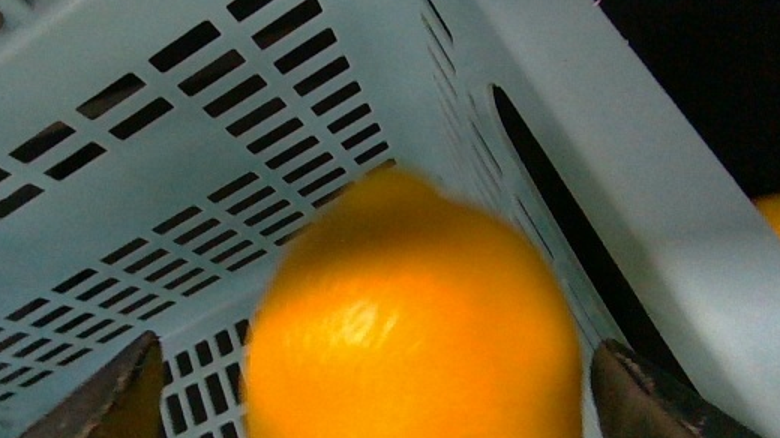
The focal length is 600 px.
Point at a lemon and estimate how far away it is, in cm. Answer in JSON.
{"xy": [410, 381], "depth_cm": 9.4}
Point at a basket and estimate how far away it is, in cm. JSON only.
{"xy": [72, 50], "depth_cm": 17.9}
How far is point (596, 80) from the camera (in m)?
0.105
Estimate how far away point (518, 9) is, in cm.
11.5
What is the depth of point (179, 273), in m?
0.306
